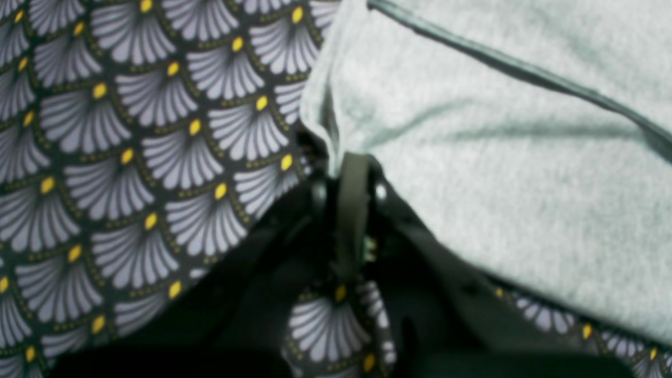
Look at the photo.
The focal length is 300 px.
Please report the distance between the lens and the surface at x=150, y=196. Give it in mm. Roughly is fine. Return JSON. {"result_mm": 118}
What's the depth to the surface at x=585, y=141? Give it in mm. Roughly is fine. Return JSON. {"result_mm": 121}
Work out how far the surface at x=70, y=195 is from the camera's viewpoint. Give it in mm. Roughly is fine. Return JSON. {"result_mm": 116}
